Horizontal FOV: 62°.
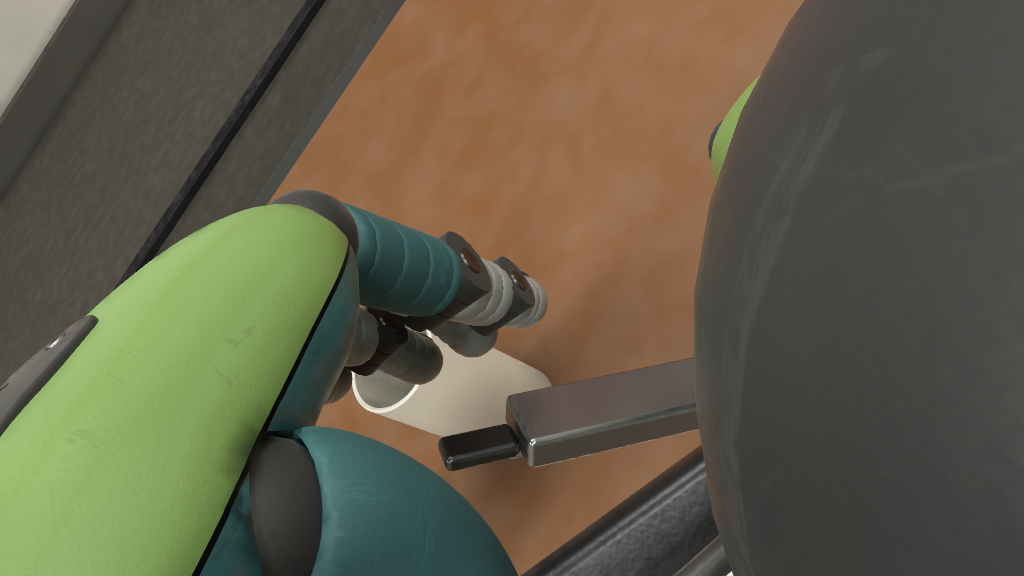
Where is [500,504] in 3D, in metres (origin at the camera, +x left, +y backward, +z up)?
(0.008, -0.601, -0.151)

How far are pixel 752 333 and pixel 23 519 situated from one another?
0.068 m

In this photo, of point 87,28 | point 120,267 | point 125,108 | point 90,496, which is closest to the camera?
point 90,496

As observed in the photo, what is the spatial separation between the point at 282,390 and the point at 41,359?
2.9 centimetres

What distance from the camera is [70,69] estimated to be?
4029 mm

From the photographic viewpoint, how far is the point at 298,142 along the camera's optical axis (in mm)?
945

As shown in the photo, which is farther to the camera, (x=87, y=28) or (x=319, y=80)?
(x=87, y=28)

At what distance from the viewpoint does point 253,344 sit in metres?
0.104

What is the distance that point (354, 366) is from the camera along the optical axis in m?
0.219

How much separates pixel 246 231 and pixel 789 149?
9.8cm

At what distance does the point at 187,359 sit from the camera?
97mm

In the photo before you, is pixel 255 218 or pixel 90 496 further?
pixel 255 218

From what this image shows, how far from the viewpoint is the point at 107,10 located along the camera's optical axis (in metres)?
3.999

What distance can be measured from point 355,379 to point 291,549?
45.7 cm

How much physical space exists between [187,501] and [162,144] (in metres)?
3.454

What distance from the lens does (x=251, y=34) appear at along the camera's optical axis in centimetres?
311.4

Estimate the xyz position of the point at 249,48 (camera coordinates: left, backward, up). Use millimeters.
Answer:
(941, -3083, 859)

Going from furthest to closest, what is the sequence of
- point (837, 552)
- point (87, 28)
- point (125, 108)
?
point (87, 28)
point (125, 108)
point (837, 552)

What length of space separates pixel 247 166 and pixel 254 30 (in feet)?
2.090

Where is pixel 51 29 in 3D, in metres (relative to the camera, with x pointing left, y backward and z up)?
(2.122, -3.961, 1.191)

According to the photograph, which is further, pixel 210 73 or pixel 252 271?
pixel 210 73

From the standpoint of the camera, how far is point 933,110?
0.101 feet

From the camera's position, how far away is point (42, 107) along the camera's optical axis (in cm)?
403.9
